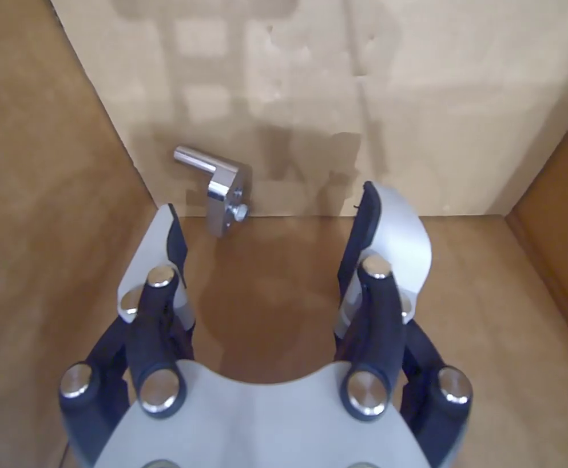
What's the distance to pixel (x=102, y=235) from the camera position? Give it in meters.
It's 0.130 m away.

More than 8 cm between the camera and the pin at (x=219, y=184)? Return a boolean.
True

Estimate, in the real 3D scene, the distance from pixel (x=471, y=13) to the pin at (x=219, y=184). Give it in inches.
About 4.7 in, straight-line.

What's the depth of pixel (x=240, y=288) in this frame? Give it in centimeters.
Approximately 14.7 cm.

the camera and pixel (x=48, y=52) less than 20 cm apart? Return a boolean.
True

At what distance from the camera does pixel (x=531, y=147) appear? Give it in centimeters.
Pixel (x=531, y=147) sits about 12.6 cm away.

